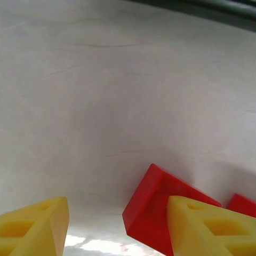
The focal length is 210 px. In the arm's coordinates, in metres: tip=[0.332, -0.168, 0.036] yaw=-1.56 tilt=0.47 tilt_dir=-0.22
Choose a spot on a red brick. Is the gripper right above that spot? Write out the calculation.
Red brick: at (153, 205)
Where the gripper would land: (112, 194)
Offset right in the image ≈ 0.014 m
Offset up in the image ≈ 0.003 m
Image right, in the arm's axes = (cos(yaw), sin(yaw)) = (cos(-1.56), sin(-1.56)) = (0.011, -1.000)
Image up, in the arm's axes = (-sin(yaw), cos(yaw)) = (1.000, 0.011)
Move = offset right × image right + offset up × image up = 0.014 × (0.011, -1.000) + 0.003 × (1.000, 0.011) = (0.003, -0.014) m
Target = tip + move = (0.332, -0.168) + (0.003, -0.014) = (0.335, -0.182) m
Length of the move = √(0.003² + (-0.014)²) = 0.014 m
Lined up (within 0.02 m)? 0.014 < 0.02, so yes
